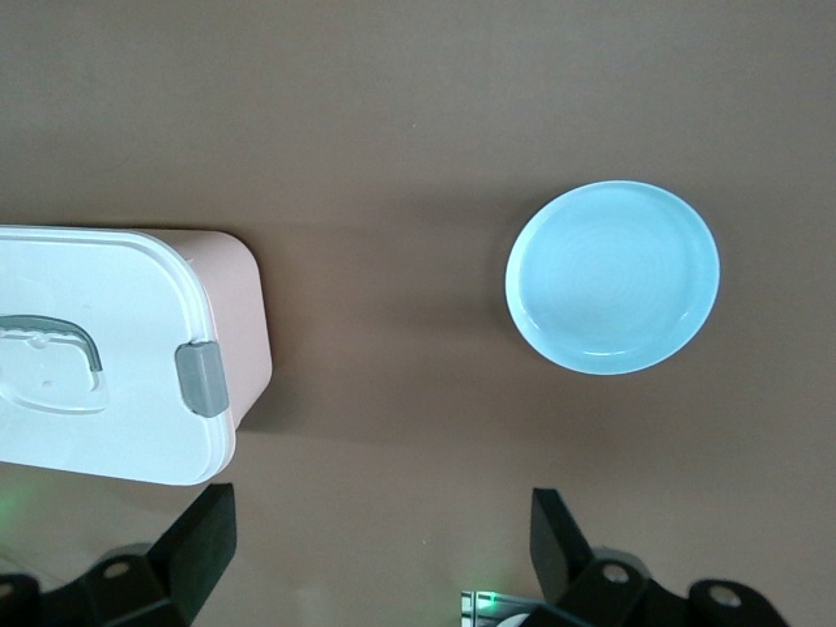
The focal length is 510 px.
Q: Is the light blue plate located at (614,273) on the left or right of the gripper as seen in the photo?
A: Going by the photo, right.
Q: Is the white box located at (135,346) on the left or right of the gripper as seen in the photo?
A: Going by the photo, left.
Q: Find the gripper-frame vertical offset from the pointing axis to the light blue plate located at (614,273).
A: The gripper should go 63mm up.
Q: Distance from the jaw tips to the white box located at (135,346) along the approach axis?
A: Estimated 258mm.
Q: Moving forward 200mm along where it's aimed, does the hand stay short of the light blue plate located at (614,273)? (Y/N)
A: Y.
